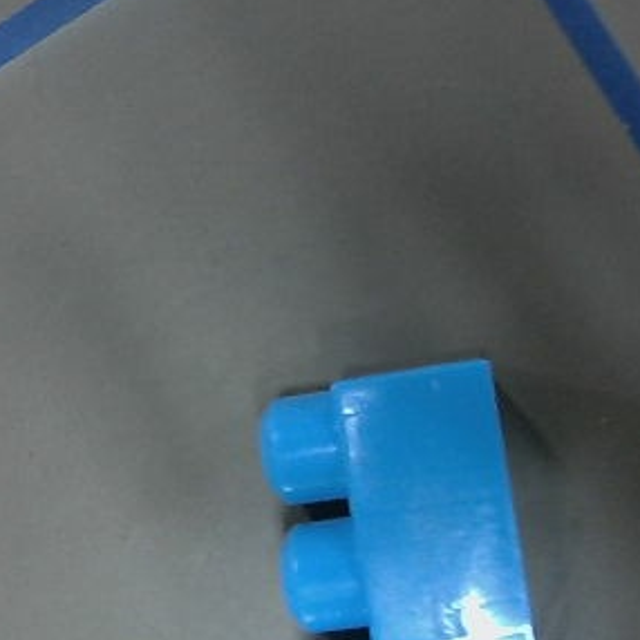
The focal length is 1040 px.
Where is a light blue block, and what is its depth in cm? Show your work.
Location: (426, 582)
Edge pixels: (286, 598), (522, 560)
Size in pixels = sqrt((522 - 286)**2 + (598 - 560)**2) = 239 px
True size ~ 5.7 cm
Distance = focal length * true size / size in pixels = 1040 * 5.7 / 239 = 24.8 cm
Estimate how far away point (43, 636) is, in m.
0.272
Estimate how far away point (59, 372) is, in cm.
27.1
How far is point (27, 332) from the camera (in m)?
0.271
